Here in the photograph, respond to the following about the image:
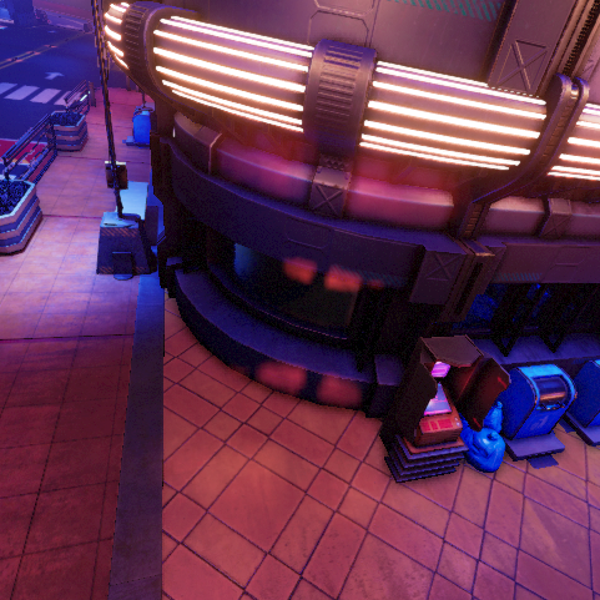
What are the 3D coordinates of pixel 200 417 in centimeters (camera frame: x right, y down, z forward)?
(-147, 175, 588)

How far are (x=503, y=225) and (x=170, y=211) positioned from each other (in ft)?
18.8

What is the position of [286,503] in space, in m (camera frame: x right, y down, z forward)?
(-0.17, 2.59, 4.93)

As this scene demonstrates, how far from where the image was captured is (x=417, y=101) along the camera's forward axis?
3679mm

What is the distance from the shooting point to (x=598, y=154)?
13.9ft

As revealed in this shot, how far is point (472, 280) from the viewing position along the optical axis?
200 inches

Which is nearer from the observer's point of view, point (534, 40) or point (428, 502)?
point (534, 40)

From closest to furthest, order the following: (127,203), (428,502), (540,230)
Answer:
(428,502) < (540,230) < (127,203)

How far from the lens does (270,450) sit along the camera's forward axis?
5549 mm

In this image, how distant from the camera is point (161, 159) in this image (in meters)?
6.82

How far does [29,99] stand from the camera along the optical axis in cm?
2101

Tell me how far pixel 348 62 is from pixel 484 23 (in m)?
1.30

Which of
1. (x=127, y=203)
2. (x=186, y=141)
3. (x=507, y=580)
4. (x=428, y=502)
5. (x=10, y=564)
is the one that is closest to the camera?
(x=10, y=564)

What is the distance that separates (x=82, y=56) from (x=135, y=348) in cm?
3988

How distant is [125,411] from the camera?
19.0 ft

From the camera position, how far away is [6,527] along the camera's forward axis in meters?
4.33

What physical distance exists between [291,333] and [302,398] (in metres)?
1.08

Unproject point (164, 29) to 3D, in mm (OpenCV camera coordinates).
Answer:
(-1388, -2767, 4341)

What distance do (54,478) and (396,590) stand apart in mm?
4224

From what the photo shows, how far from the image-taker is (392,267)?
500 centimetres

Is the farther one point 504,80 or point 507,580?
point 507,580

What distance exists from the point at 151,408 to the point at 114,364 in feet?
3.88

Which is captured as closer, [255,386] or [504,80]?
[504,80]
